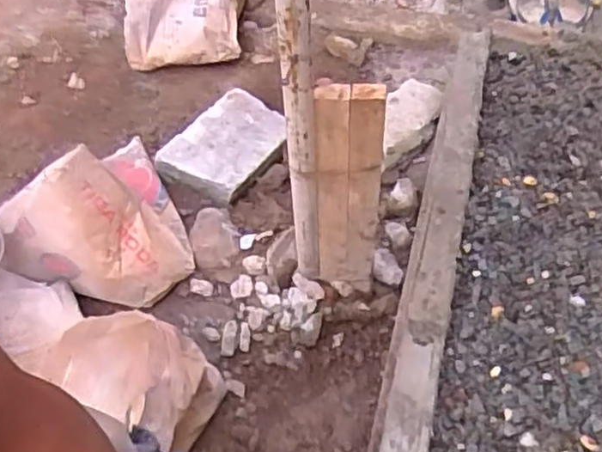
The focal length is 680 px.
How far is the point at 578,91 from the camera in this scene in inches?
58.87

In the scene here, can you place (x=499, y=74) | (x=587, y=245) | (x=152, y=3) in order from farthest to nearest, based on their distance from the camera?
(x=152, y=3), (x=499, y=74), (x=587, y=245)

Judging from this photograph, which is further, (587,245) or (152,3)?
(152,3)

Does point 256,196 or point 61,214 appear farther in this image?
point 256,196

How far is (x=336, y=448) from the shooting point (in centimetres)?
130.1

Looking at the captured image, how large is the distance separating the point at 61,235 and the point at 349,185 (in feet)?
1.857

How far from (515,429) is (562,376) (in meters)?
0.134

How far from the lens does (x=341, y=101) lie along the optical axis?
1050 mm

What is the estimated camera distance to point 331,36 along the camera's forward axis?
1891 mm

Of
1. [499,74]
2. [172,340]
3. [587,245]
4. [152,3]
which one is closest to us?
[172,340]

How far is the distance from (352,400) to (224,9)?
1067 mm

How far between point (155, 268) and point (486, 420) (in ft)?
2.218

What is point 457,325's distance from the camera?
128.5 cm

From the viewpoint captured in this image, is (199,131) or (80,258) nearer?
(80,258)

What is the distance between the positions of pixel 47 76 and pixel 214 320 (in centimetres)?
84.4

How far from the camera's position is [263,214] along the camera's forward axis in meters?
1.555

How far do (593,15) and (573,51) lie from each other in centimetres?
38.1

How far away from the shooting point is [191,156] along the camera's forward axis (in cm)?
156.1

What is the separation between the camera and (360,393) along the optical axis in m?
1.383

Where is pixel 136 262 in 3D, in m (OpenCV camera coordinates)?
(-0.324, 0.070, 1.360)

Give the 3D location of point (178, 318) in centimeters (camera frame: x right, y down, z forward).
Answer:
(-24.7, 18.4, 139.6)

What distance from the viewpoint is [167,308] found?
1.412m

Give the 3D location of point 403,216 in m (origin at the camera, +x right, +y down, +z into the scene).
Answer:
(0.235, -0.024, 1.582)
